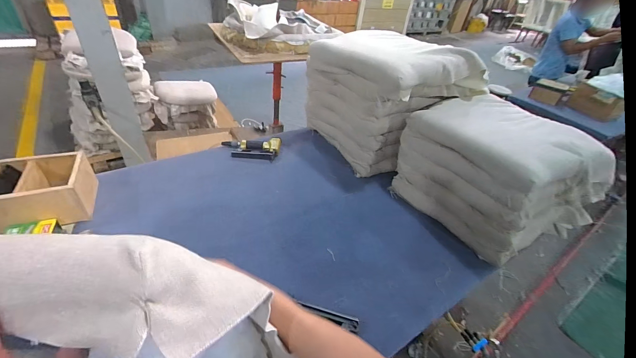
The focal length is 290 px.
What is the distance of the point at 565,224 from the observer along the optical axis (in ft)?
3.28

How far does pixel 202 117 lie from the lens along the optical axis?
92.11 inches

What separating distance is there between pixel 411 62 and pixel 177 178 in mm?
903

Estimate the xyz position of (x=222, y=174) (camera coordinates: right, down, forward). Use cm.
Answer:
(-37.0, -1.7, 112.2)

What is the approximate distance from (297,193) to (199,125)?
5.484 ft

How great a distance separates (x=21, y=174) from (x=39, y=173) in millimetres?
46

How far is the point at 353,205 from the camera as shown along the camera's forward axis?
3.508ft

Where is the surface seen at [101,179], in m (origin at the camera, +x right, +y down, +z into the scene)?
(-0.749, 0.002, 1.007)

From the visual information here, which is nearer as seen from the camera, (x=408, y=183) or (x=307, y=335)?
(x=307, y=335)

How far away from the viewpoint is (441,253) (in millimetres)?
948

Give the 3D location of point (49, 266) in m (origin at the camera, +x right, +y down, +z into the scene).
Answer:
(-0.230, 0.075, 0.250)

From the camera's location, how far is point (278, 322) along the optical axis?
435 millimetres

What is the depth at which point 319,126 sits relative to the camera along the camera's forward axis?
4.384 ft

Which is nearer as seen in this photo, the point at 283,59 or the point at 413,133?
the point at 413,133

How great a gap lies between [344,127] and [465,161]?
48.9 cm

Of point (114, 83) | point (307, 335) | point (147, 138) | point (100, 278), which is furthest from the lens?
point (147, 138)

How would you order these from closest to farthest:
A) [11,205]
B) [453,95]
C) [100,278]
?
1. [100,278]
2. [11,205]
3. [453,95]

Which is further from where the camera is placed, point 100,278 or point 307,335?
point 307,335

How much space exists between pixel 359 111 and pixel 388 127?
12.6cm

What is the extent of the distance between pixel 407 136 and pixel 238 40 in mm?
1034

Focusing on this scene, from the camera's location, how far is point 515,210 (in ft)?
2.65

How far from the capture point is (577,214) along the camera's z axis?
0.92 m

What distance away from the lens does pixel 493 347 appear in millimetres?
1380
